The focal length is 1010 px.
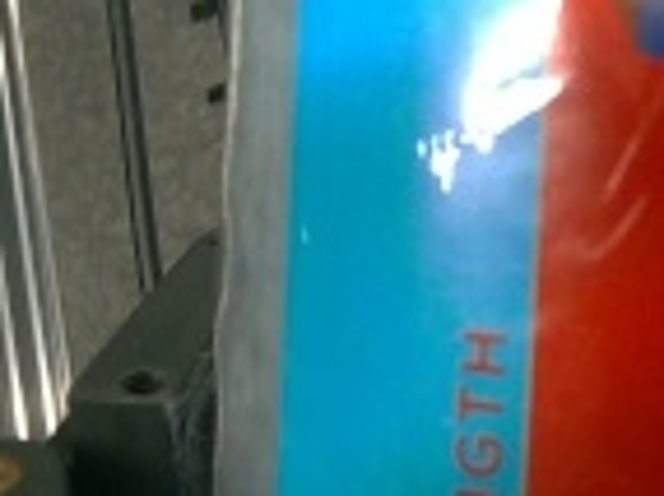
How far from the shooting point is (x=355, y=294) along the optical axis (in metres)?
0.058

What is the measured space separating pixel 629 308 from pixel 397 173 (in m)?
0.015

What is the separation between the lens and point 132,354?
0.275 ft

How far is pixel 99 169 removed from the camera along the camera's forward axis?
135.7cm

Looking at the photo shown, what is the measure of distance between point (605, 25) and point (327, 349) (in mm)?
24

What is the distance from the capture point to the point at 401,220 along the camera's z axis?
57 mm

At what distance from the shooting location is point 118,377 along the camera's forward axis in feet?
0.264

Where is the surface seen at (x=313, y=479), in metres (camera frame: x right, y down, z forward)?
(-0.001, 0.013, 0.060)

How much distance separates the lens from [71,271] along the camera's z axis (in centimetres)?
136.6

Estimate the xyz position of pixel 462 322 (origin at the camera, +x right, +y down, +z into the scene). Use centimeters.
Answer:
(0.7, 0.4, 5.5)

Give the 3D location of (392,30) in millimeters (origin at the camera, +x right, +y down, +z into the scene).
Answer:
(4, -12, 57)

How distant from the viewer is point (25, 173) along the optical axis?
1417 millimetres

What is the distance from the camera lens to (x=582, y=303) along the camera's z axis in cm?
5.3

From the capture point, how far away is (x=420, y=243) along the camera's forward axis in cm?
5.6
